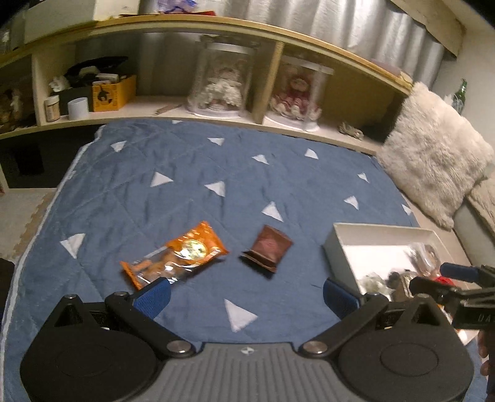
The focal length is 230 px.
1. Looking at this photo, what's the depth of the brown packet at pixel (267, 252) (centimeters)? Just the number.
32.5
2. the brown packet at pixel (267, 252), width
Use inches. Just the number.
1.9
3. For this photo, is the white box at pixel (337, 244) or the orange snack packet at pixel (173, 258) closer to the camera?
orange snack packet
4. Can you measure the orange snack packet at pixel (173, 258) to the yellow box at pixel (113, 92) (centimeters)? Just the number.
57.6
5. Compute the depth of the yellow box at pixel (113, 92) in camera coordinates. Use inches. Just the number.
19.9
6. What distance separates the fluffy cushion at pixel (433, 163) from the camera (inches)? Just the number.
19.6
